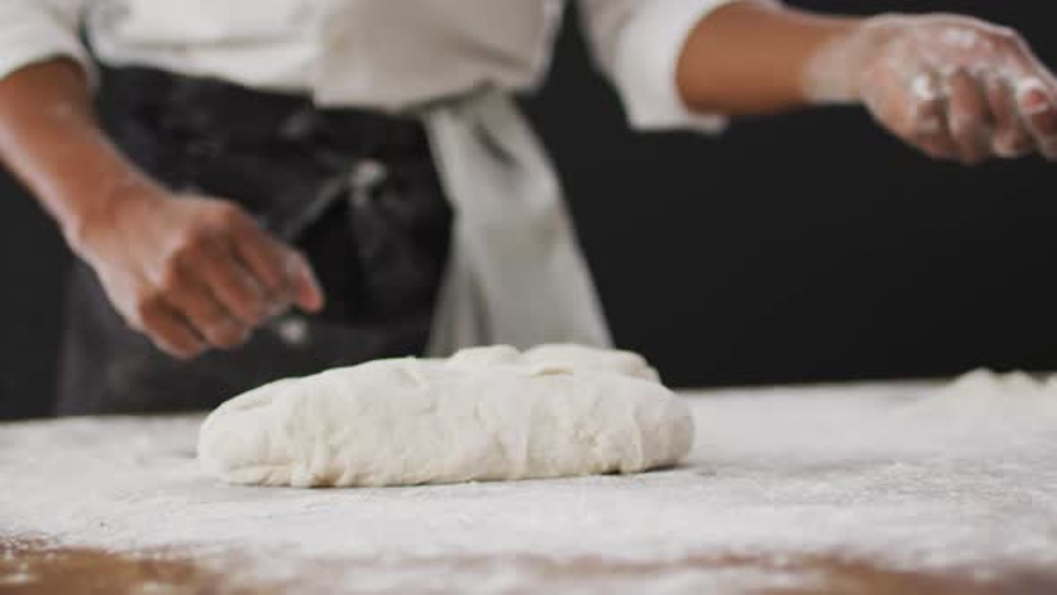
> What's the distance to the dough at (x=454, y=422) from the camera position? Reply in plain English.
From the viewpoint of this photo, the dough at (x=454, y=422) is 0.94 meters away.
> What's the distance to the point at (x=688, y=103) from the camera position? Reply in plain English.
From the viewpoint of this photo, the point at (x=688, y=103) is 1.37 meters away.
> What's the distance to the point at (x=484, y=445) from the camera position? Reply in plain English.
From the viewpoint of this photo, the point at (x=484, y=445) is 0.93 meters away.
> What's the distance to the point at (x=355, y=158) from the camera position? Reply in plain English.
From the viewpoint of this photo, the point at (x=355, y=158) is 1.27 meters away.
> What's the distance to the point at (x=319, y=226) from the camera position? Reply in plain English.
From the viewpoint of this photo, the point at (x=319, y=226) is 1.28 meters away.
